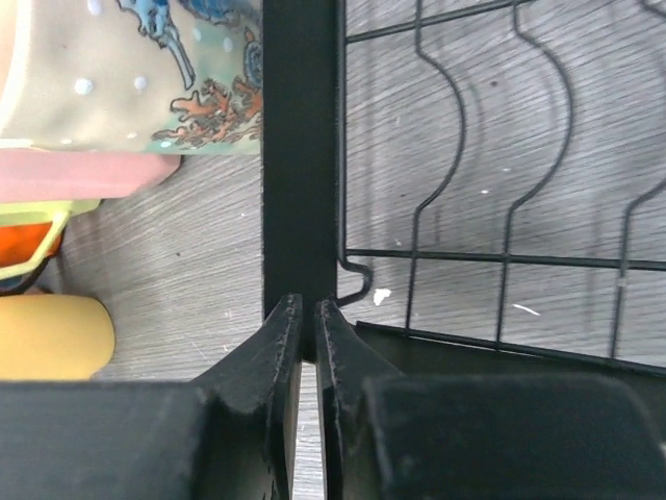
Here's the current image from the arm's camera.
point (x=141, y=74) camera distance (millimetres) = 145
farther from lens, point (x=527, y=272) or point (x=365, y=265) = point (x=365, y=265)
point (x=396, y=234) depth estimate (millimetres) = 211
